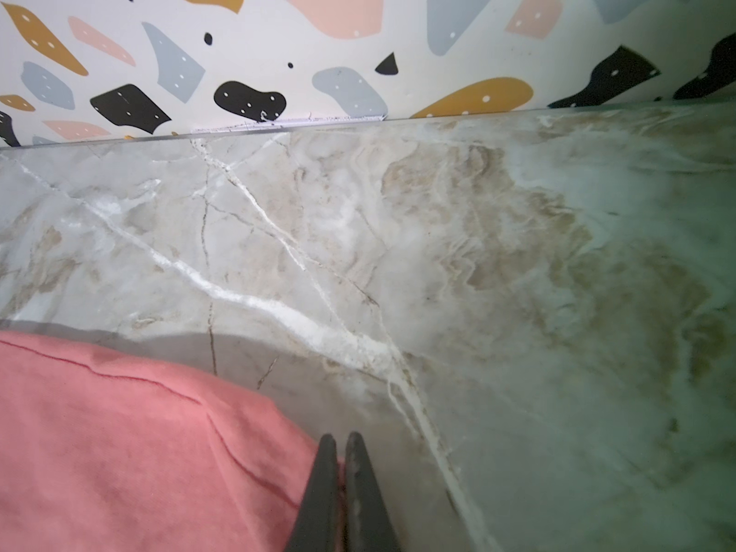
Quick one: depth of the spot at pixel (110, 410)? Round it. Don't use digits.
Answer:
Thirteen centimetres.
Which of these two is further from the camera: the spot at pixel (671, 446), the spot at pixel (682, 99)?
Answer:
The spot at pixel (682, 99).
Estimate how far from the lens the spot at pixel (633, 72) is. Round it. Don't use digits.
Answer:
Fifteen centimetres.
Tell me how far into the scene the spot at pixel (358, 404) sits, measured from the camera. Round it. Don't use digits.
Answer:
Twelve centimetres.
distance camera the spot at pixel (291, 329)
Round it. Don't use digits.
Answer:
Thirteen centimetres.
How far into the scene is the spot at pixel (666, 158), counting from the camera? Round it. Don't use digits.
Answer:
Thirteen centimetres.
